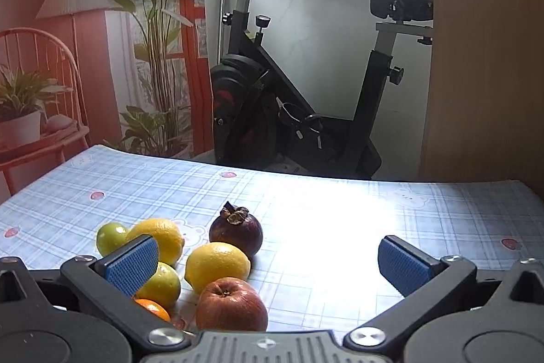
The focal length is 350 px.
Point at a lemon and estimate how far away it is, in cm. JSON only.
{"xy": [213, 262], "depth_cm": 31.1}
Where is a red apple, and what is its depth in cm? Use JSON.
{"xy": [228, 305], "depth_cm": 25.0}
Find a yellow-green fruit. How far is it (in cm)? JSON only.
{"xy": [111, 236], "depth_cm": 35.6}
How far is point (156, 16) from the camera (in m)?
1.064
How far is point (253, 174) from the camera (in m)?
0.583
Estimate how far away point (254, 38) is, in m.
1.237
